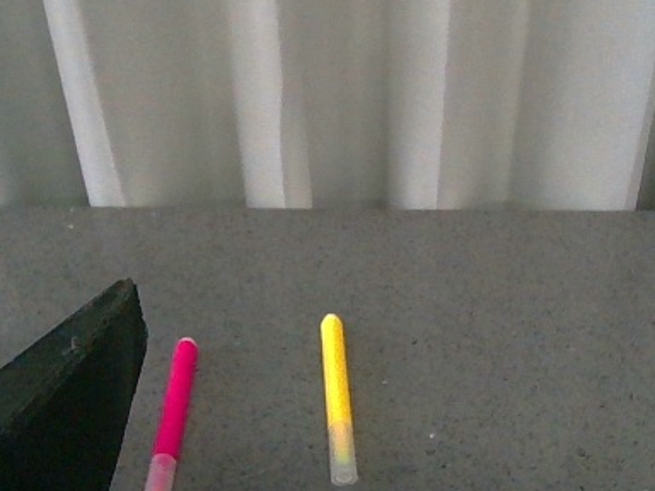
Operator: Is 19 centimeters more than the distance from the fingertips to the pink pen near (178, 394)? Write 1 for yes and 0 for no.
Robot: 0
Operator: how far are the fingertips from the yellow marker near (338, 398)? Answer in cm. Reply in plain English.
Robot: My estimate: 35.9 centimeters.
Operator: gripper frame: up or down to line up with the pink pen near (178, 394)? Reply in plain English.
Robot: Go down.
